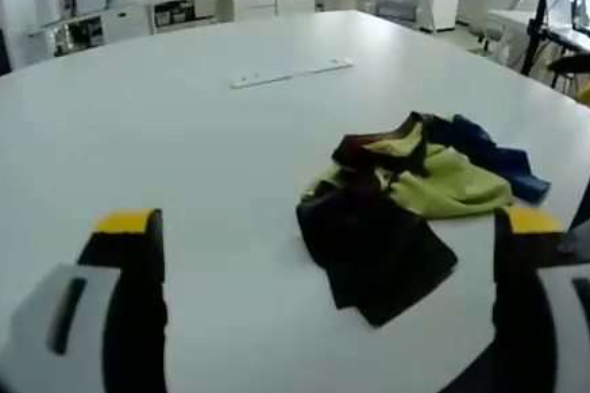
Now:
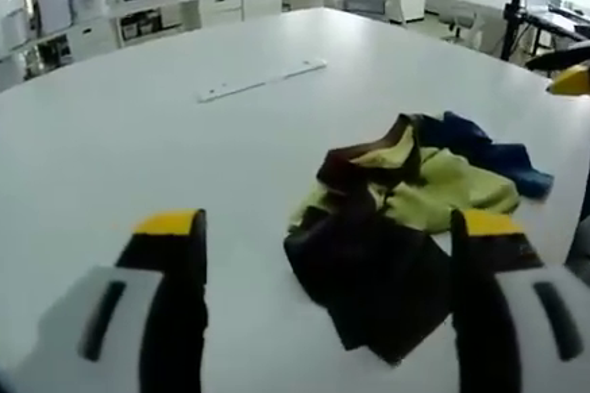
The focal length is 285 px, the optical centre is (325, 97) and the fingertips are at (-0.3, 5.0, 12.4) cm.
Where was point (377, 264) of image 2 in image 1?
[375, 236]
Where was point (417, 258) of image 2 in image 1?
[413, 238]
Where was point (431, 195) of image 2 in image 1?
[432, 185]
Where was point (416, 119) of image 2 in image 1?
[427, 118]
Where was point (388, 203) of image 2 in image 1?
[391, 187]
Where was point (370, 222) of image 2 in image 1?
[374, 200]
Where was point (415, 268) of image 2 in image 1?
[410, 245]
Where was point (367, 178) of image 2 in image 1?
[376, 163]
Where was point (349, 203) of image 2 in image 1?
[357, 182]
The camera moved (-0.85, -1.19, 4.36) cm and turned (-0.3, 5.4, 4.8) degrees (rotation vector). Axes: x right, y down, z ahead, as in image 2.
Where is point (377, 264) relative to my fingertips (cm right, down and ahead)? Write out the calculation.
In image 1: (375, 236)
Lens distortion: too large to triangulate
Depth by eye ≈ 20.7 cm
Right of the camera ≈ 4.4 cm
Down from the camera ≈ 14.0 cm
From the fingertips = (right, down, depth) - fingertips = (4.4, 14.0, 20.7) - (-0.3, 5.0, 12.4) = (4.7, 9.0, 8.3) cm
Between the fingers? no
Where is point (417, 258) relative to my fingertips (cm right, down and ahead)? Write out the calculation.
In image 1: (413, 238)
Lens distortion: too large to triangulate
Depth by eye ≈ 21.2 cm
Right of the camera ≈ 8.1 cm
Down from the camera ≈ 14.2 cm
From the fingertips = (right, down, depth) - fingertips = (8.1, 14.2, 21.2) - (-0.3, 5.0, 12.4) = (8.4, 9.2, 8.8) cm
Between the fingers? no
